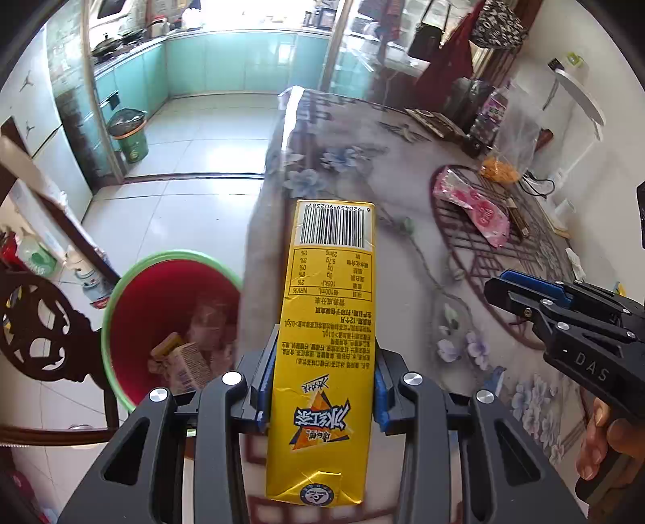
camera range to the surface at (412, 339): 0.242 m
the green pail at (131, 136) / the yellow drink carton at (329, 282) distance: 1.843 m
nearer the camera, the surface at (358, 129) or the green pail at (131, 136): the surface at (358, 129)
3D dist the surface at (412, 339) to the surface at (394, 344): 0.022 m
